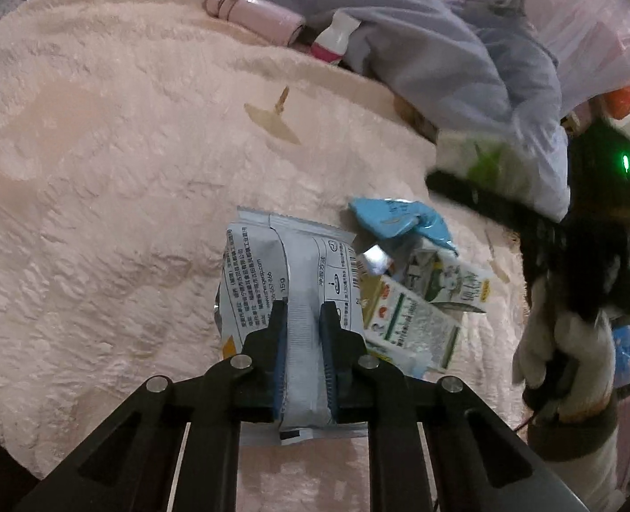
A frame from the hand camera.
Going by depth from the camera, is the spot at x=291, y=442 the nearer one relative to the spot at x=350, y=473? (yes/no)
yes
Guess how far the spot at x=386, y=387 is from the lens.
Estimated at 7.0 centimetres.
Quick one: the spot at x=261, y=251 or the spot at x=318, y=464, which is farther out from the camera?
The spot at x=318, y=464 is the more distant one.
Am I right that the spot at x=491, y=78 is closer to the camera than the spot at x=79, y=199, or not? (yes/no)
no
